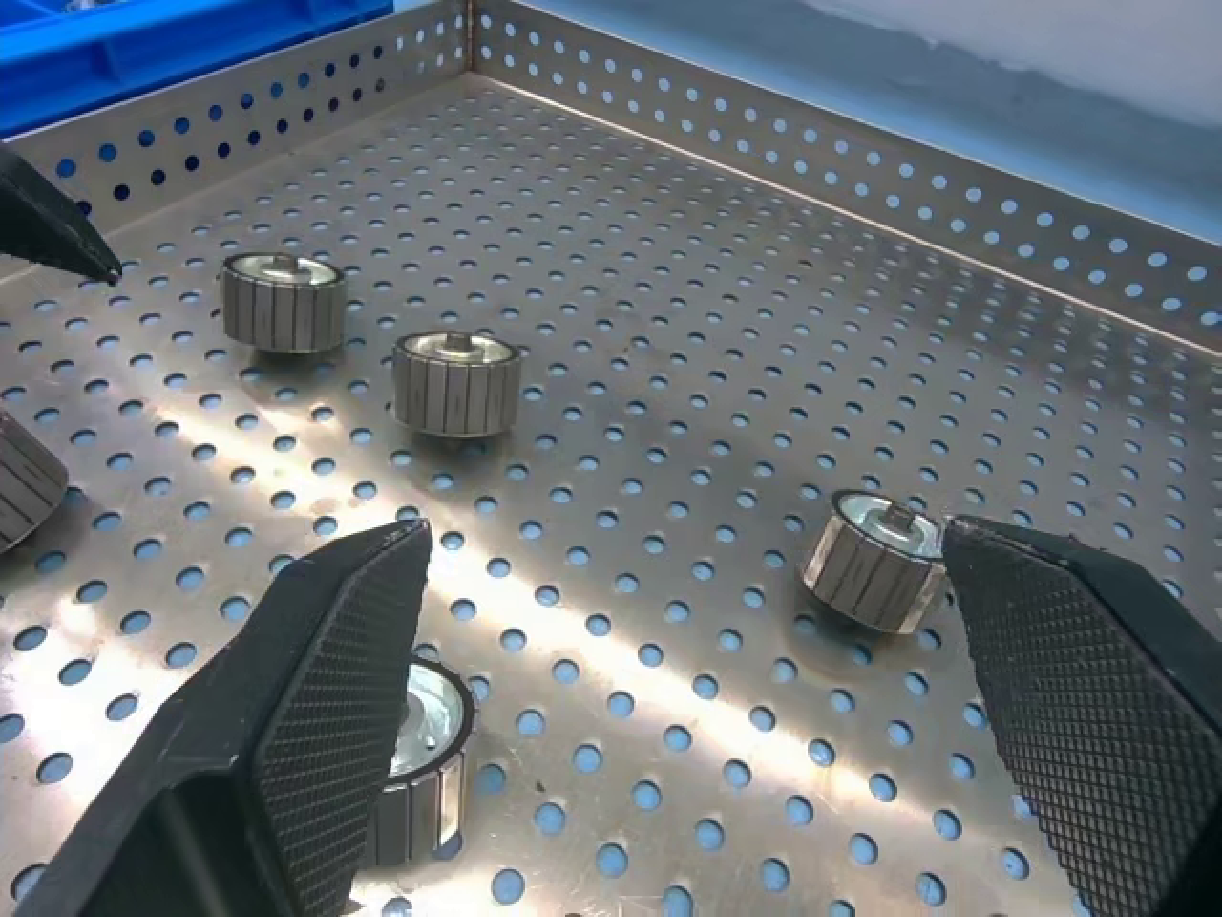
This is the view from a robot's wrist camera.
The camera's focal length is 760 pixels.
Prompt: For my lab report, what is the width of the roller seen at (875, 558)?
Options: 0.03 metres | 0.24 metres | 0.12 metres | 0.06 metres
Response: 0.03 metres

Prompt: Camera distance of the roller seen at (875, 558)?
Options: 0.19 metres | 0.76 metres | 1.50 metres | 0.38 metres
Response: 0.19 metres

